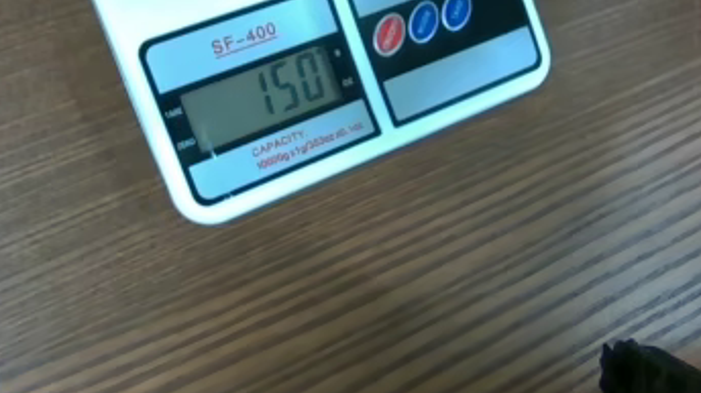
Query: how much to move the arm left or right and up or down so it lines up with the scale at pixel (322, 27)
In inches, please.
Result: 0.1 right / 0.3 up
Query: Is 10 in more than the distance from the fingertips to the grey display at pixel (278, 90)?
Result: Yes
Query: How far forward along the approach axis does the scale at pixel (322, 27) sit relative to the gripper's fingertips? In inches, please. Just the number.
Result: 5.8
